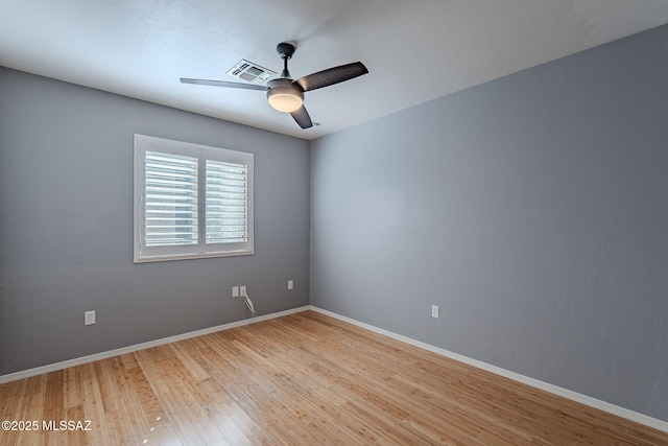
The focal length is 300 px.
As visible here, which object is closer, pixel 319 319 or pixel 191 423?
pixel 191 423

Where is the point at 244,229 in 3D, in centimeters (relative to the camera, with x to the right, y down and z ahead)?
(-121, 8, 400)

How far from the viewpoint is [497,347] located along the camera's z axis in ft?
8.82

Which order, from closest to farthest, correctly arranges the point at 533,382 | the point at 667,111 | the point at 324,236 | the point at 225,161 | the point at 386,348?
1. the point at 667,111
2. the point at 533,382
3. the point at 386,348
4. the point at 225,161
5. the point at 324,236

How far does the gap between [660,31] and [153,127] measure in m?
4.36

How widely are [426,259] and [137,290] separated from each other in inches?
123

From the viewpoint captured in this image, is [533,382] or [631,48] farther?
[533,382]

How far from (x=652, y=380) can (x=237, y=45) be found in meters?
3.72

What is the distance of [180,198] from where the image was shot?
3395 mm

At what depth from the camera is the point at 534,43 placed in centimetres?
215

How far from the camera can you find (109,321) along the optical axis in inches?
117

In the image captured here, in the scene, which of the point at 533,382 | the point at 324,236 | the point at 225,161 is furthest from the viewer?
the point at 324,236

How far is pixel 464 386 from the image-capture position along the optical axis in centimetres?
246

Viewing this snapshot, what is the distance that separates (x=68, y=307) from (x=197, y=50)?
2.60 meters

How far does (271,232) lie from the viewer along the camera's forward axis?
14.0ft

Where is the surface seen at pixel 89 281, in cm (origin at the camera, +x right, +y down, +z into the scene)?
(-238, 57, 287)

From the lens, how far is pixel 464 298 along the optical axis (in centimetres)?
291

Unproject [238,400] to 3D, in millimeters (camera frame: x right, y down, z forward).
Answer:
(-733, 1361, 2268)

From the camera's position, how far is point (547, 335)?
2.41 m

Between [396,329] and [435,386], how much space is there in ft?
3.48

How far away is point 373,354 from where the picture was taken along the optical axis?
10.1 ft

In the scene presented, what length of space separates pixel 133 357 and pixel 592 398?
4.01 meters

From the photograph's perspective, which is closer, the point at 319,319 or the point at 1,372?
the point at 1,372
